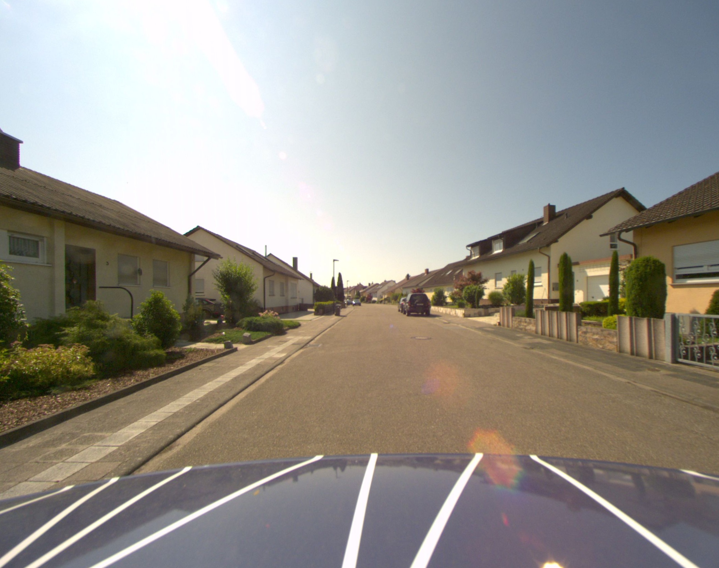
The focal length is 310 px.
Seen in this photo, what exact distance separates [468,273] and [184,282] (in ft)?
71.6

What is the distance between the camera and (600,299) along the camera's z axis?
18063mm

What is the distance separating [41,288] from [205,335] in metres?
4.37

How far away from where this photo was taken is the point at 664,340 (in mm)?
6200

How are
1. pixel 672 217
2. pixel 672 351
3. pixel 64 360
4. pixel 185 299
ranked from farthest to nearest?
pixel 185 299 → pixel 672 217 → pixel 672 351 → pixel 64 360

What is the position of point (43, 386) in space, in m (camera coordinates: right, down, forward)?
(-4.66, 1.54, 4.79)

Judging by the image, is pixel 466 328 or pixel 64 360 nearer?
pixel 64 360

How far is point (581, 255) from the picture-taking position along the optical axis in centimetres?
2123

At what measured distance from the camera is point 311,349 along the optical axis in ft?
33.9

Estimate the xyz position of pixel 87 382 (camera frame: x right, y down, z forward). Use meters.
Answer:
(-4.51, 1.65, 5.33)

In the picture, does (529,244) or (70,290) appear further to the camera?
(529,244)

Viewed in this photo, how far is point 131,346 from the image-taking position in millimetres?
6379

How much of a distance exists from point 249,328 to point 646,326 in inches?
486

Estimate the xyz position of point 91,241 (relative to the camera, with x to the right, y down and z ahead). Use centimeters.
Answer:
(-886, -139, 1086)

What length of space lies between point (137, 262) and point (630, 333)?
1652 centimetres

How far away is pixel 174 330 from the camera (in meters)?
7.96

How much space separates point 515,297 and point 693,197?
453 inches

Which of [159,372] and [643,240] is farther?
[643,240]

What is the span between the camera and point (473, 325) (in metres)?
15.5

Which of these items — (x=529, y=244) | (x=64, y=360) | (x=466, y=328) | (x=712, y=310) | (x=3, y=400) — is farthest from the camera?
(x=529, y=244)

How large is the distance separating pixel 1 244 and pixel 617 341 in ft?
49.9

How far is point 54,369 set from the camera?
505 cm

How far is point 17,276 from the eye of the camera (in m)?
8.14
